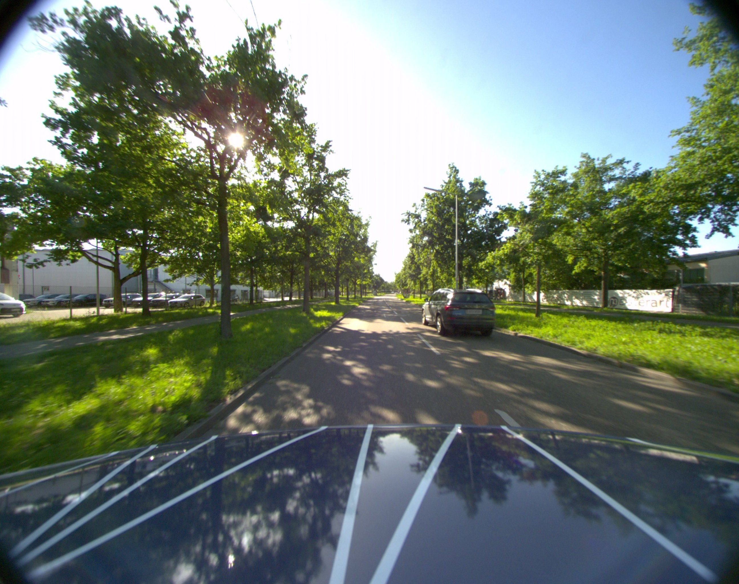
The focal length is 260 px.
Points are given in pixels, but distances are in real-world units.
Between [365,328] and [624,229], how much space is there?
13.4m

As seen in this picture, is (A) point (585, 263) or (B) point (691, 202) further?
(A) point (585, 263)

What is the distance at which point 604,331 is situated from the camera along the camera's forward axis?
8.96 meters

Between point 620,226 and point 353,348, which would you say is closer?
point 353,348

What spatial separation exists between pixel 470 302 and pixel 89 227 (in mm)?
15149

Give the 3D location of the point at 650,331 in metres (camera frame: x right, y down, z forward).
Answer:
(9.51, 1.24, 8.83)

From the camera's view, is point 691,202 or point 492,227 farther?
point 492,227

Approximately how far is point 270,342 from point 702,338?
13075 millimetres

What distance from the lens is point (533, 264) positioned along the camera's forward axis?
1200 cm

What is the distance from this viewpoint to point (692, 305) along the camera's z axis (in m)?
17.7

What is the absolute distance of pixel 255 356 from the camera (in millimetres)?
6267

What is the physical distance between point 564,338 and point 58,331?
17.6 metres

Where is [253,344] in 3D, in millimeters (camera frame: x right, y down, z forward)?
(-3646, 1531, 8033)

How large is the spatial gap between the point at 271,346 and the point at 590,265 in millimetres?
30899

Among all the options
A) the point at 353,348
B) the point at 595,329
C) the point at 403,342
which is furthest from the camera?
the point at 595,329

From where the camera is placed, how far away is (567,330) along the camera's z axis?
32.2 feet

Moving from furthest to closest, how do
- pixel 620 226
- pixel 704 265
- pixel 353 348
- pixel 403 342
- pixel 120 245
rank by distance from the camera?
1. pixel 704 265
2. pixel 120 245
3. pixel 620 226
4. pixel 403 342
5. pixel 353 348

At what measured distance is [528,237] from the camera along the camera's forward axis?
12445mm

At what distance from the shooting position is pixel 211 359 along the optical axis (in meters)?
5.90

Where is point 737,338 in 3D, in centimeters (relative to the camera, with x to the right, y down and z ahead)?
(1123, 132, 796)

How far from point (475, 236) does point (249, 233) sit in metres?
18.2

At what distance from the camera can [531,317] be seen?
13169mm

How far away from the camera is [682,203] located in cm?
1152
